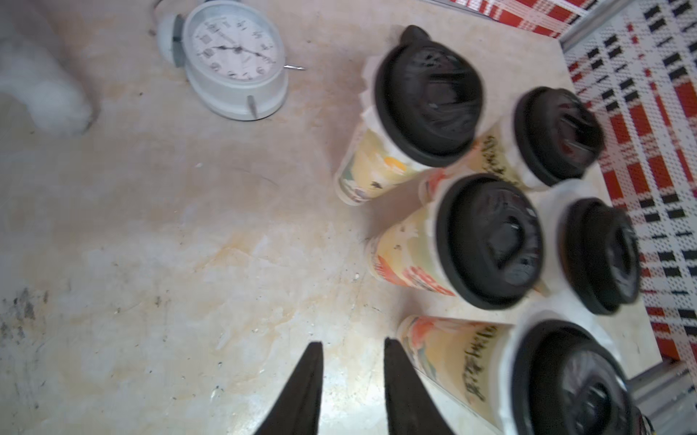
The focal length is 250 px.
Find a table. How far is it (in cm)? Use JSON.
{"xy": [150, 226], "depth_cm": 25.0}
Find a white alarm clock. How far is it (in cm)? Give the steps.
Pixel: (234, 56)
Edge pixels: (192, 87), (269, 22)
Apparent span = sqrt((269 - 192)^2 + (87 - 22)^2) = 101 px
Real span: about 11.5 cm
Distance = focal length * real span / apparent span = 250 * 11.5 / 101 = 28.5 cm
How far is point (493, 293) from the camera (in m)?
0.15
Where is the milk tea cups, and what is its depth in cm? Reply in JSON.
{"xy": [396, 256], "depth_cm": 22.8}
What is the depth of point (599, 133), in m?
0.21
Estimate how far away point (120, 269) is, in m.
0.23
